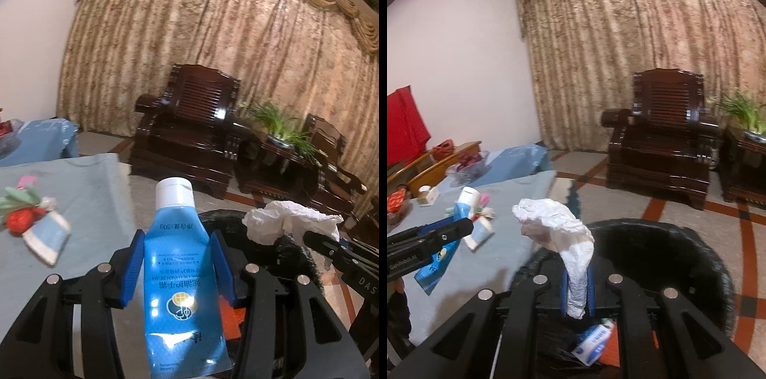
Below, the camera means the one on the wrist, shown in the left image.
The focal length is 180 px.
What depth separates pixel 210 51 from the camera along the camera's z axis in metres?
1.448

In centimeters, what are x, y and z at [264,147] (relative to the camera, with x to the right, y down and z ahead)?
(61.8, -34.5, 136.0)

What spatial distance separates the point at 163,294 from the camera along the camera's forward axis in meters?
0.089

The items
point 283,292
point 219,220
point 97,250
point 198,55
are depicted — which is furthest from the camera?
point 198,55

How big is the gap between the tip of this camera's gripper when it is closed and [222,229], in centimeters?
26.4

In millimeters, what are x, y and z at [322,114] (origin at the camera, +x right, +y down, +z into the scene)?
(1697, -942, 1637)

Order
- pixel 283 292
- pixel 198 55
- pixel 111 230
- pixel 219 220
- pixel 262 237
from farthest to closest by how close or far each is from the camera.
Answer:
pixel 198 55, pixel 219 220, pixel 111 230, pixel 262 237, pixel 283 292

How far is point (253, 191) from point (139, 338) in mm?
1653

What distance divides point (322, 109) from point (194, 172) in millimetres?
1875

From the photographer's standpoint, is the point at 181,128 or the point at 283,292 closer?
the point at 283,292

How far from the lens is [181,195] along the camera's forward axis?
0.123 meters

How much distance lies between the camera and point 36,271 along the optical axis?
173 millimetres

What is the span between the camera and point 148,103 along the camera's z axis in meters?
1.110

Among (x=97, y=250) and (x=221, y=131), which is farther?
(x=221, y=131)

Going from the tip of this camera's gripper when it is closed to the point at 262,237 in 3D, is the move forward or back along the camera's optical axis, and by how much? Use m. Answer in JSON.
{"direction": "forward", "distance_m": 0.034}

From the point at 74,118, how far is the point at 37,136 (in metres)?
1.760

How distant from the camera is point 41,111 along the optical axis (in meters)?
1.499

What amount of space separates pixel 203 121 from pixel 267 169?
902 mm

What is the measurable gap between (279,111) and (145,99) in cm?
120.5

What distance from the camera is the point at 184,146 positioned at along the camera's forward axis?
1.232m

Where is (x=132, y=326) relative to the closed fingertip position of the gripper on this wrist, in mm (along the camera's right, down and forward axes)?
(-61, 138, 38)

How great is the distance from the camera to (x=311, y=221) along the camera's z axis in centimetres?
13.6

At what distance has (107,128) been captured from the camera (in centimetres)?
199.7

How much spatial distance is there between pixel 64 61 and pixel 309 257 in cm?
287.3

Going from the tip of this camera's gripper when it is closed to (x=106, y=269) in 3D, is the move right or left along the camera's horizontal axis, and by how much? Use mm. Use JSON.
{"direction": "left", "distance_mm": 31}

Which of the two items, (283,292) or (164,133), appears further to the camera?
(164,133)

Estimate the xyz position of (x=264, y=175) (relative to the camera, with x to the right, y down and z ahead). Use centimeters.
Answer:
(77.7, -14.6, 173.0)
